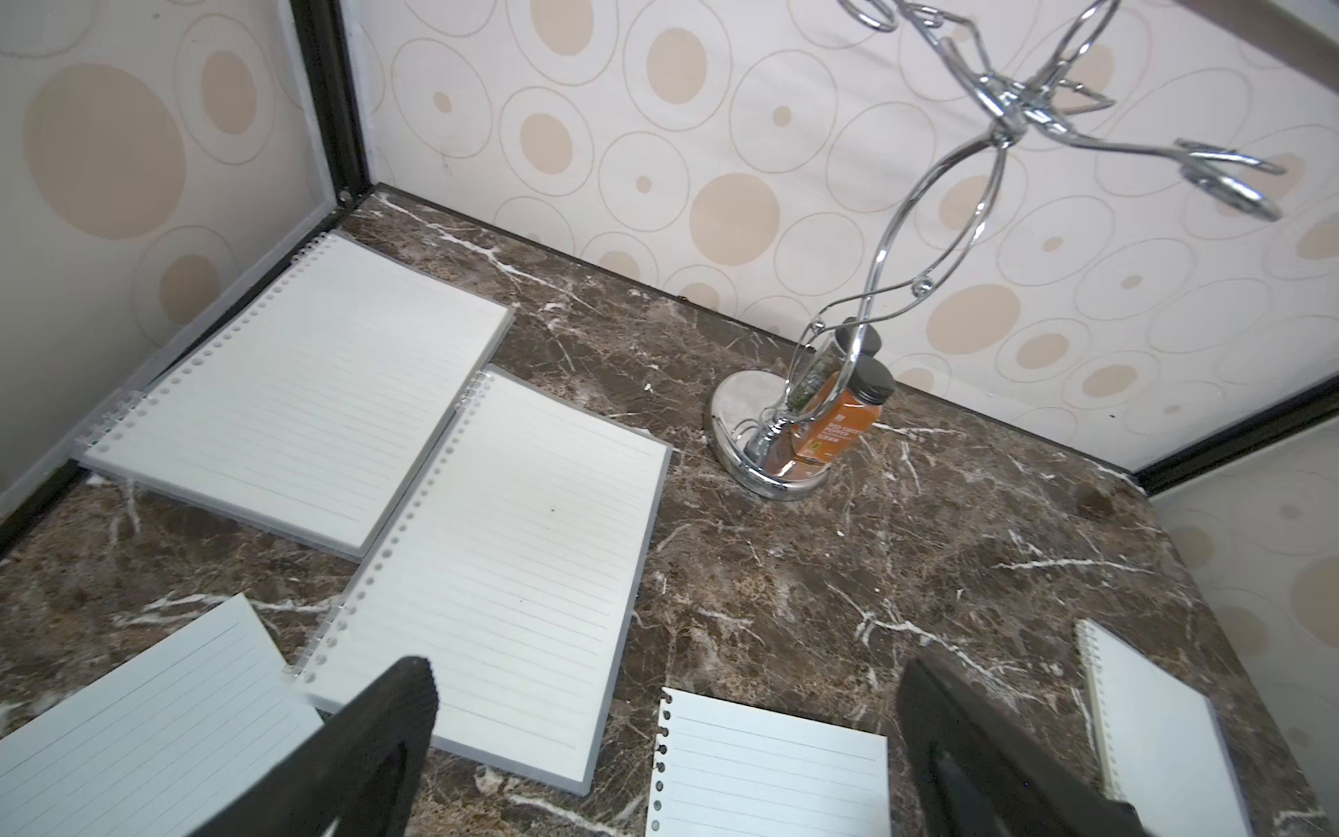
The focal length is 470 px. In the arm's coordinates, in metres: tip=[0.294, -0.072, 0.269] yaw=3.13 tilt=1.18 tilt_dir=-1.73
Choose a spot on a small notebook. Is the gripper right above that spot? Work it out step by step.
Small notebook: pixel (755, 771)
Where the gripper would land: (528, 776)
Gap right in the picture ≈ 0.155 m
Gap up in the picture ≈ 0.005 m
Picture right, in the arm's axes = (cos(yaw), sin(yaw)) = (cos(3.13), sin(3.13)) = (-1.000, 0.012)
Picture up, in the arm's axes = (-sin(yaw), cos(yaw)) = (-0.012, -1.000)
Move = gap right × picture right + gap up × picture up = 0.155 × (-1.000, 0.012) + 0.005 × (-0.012, -1.000) = (-0.155, -0.003) m
New position = tip + move = (0.294, -0.072) + (-0.155, -0.003) = (0.139, -0.075) m
Length of the move = √((-0.155)² + (-0.003)²) = 0.155 m
Lined up (within 0.02 m)? 0.155 ≥ 0.02, so no
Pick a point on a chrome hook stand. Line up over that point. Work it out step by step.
Chrome hook stand: pixel (750, 416)
Where the gripper would land: (528, 776)
Gap right in the picture ≈ 0.174 m
Gap up in the picture ≈ 0.285 m
Picture right, in the arm's axes = (cos(yaw), sin(yaw)) = (cos(3.13), sin(3.13)) = (-1.000, 0.012)
Picture up, in the arm's axes = (-sin(yaw), cos(yaw)) = (-0.012, -1.000)
Move = gap right × picture right + gap up × picture up = 0.174 × (-1.000, 0.012) + 0.285 × (-0.012, -1.000) = (-0.177, -0.283) m
New position = tip + move = (0.294, -0.072) + (-0.177, -0.283) = (0.117, -0.355) m
Length of the move = √((-0.177)² + (-0.283)²) = 0.334 m
Lined up before moving (within 0.02 m)? 0.334 ≥ 0.02, so no
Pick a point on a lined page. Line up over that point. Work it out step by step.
Lined page: pixel (137, 757)
Where the gripper would land: (528, 776)
Gap right in the picture ≈ -0.197 m
Gap up in the picture ≈ 0.005 m
Picture right, in the arm's axes = (cos(yaw), sin(yaw)) = (cos(3.13), sin(3.13)) = (-1.000, 0.012)
Picture up, in the arm's axes = (-sin(yaw), cos(yaw)) = (-0.012, -1.000)
Move = gap right × picture right + gap up × picture up = -0.197 × (-1.000, 0.012) + 0.005 × (-0.012, -1.000) = (0.197, -0.007) m
New position = tip + move = (0.294, -0.072) + (0.197, -0.007) = (0.491, -0.079) m
Length of the move = √(0.197² + (-0.007)²) = 0.197 m
Lined up before moving (within 0.02 m)? 0.197 ≥ 0.02, so no
